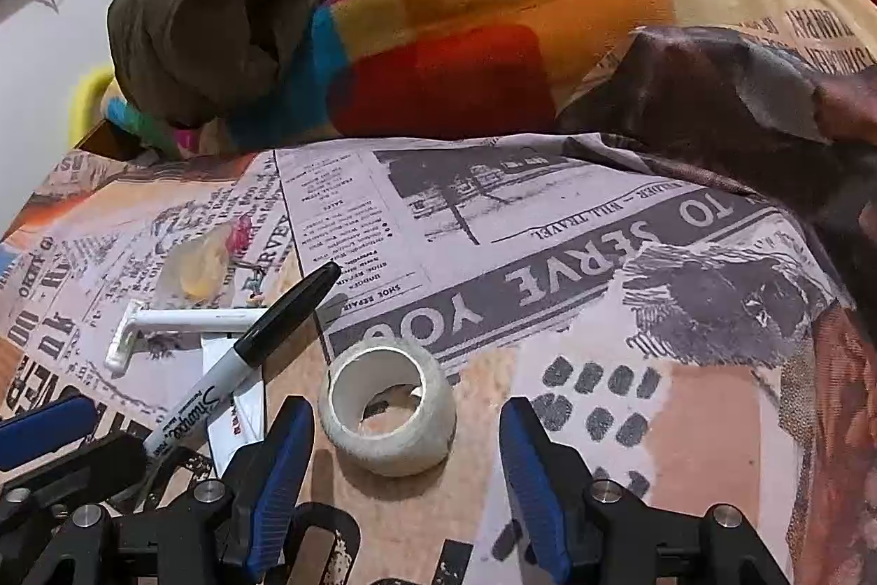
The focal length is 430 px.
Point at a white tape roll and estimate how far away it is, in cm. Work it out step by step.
Location: (378, 364)
Edges: (387, 338), (387, 476)
Size in the image = 476 - 338 = 138 px
Actual size: about 3.9 cm
Distance from the camera = focal length * actual size / size in the image = 430 * 3.9 / 138 = 12.2 cm
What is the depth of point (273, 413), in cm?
14.7
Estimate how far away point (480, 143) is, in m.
0.255
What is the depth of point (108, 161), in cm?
52.5
